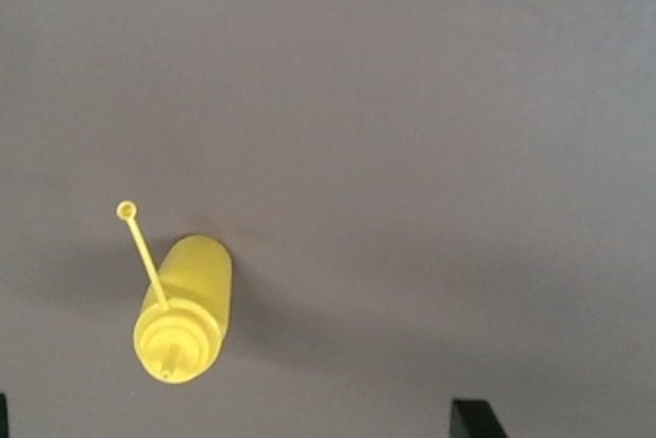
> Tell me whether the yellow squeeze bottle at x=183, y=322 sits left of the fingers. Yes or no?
Yes.
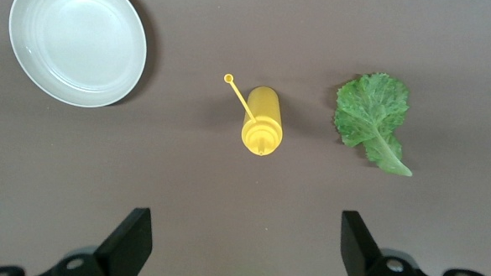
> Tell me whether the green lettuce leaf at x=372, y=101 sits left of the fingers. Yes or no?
No.
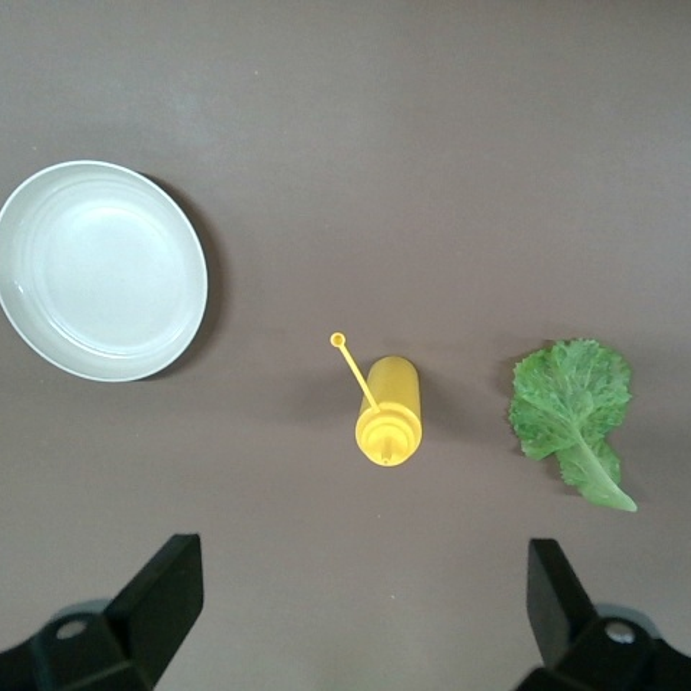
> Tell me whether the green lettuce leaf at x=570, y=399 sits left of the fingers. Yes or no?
No.
